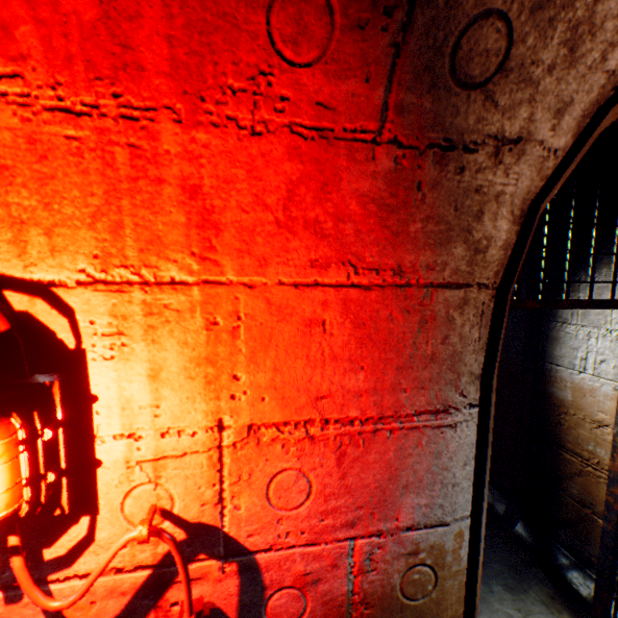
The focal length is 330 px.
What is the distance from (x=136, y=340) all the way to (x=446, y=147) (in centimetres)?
78

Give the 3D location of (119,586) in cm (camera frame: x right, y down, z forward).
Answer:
(-44, 65, 77)

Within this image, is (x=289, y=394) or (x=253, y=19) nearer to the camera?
(x=253, y=19)

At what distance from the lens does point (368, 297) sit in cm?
80

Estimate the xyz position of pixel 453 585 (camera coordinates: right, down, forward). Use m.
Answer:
(0.42, 0.81, 0.96)

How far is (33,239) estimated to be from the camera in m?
0.64

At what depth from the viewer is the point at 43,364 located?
69 centimetres

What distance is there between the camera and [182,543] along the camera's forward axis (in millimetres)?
788

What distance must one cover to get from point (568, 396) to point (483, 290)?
2.42 meters

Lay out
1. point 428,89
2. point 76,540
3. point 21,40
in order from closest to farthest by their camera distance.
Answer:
point 21,40, point 428,89, point 76,540

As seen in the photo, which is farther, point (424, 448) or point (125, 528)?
point (424, 448)

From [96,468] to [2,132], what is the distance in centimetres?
68

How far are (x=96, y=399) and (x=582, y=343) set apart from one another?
304 centimetres

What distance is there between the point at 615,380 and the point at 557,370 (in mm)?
428

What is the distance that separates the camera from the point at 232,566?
0.82 m

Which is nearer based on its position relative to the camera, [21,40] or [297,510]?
[21,40]

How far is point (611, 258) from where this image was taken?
2.23m

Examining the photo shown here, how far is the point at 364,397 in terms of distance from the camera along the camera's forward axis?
2.76 feet

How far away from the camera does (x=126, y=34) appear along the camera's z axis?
547mm

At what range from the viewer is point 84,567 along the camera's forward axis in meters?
0.75

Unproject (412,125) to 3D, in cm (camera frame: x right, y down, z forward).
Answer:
(21, -37, 69)

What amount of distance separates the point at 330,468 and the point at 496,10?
1003 millimetres

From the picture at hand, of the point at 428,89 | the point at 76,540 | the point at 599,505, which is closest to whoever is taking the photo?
the point at 428,89
